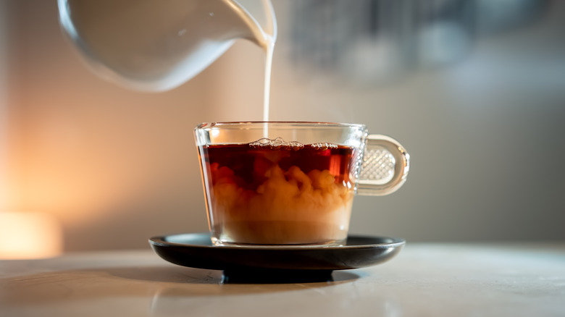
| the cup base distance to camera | 453 mm |
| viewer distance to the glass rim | 451 mm |
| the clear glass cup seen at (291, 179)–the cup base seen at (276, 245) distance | 35 mm |
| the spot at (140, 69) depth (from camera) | 498 mm |
